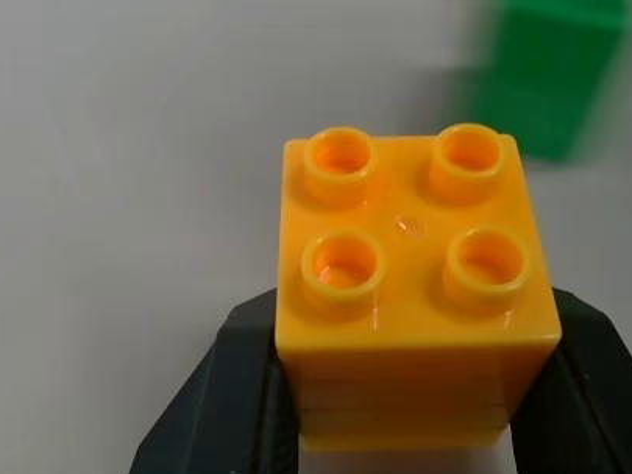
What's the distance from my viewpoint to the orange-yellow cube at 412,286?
about 7.5 centimetres
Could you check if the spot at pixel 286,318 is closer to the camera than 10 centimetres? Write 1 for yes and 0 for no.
1
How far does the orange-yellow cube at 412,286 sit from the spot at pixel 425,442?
about 3.2 centimetres
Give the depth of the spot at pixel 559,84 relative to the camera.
about 13.2 centimetres
